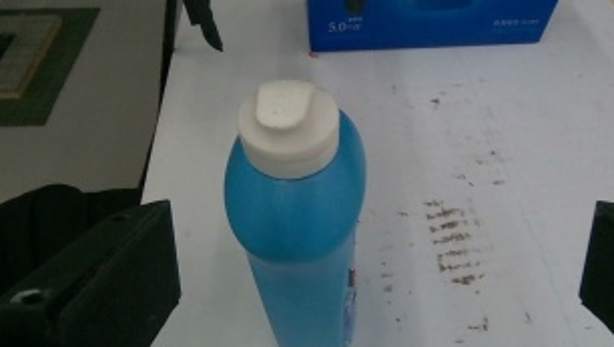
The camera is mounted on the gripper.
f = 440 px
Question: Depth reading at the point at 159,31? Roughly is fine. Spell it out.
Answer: one hundred fifty-nine centimetres

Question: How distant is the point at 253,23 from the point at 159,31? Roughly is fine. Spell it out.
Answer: one hundred twenty-three centimetres

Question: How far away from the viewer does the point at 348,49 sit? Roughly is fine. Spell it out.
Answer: forty-five centimetres

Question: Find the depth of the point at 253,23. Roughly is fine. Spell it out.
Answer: fifty centimetres

